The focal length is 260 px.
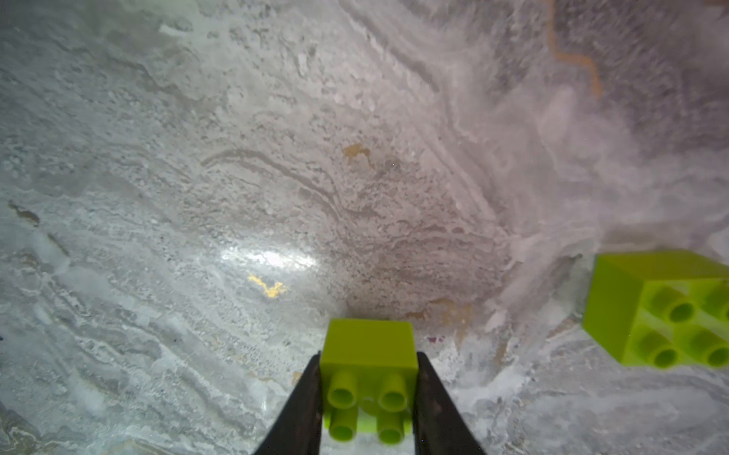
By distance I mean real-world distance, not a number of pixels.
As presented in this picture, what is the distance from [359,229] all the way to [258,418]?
0.110 metres

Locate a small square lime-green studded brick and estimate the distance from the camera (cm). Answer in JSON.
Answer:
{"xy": [368, 341], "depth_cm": 9.1}

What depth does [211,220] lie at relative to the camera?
0.099 m

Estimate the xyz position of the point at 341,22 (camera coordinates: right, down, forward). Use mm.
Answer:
(-7, -57, 78)

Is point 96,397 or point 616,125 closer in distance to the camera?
point 616,125

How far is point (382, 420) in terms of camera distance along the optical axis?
0.284ft

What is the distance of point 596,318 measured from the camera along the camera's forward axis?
0.100m

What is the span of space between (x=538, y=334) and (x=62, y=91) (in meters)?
0.199

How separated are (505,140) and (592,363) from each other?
0.103m

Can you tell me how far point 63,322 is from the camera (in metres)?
0.117

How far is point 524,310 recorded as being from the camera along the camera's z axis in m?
0.106

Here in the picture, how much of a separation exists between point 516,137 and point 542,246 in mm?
40

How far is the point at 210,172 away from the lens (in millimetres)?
93

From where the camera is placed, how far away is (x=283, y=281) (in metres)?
0.106

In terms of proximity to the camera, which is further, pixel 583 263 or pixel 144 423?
pixel 144 423

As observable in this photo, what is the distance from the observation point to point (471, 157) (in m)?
0.088

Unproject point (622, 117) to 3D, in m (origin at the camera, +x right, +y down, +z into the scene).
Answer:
(0.084, -0.032, 0.083)

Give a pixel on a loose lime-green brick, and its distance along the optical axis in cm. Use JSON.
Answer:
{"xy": [662, 307], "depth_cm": 8.0}
